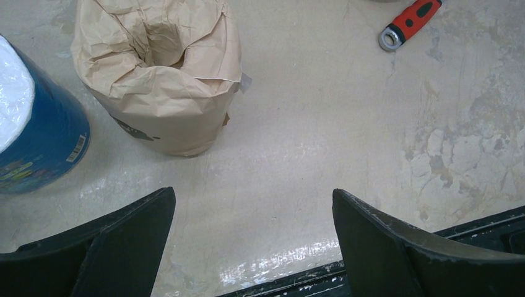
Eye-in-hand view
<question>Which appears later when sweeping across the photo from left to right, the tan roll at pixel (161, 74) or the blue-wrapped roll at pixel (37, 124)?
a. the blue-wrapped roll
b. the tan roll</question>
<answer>b</answer>
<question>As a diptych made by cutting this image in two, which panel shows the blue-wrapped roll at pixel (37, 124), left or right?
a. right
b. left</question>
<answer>b</answer>
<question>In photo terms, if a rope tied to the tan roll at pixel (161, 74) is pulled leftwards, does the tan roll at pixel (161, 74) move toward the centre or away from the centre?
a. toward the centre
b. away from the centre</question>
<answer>b</answer>
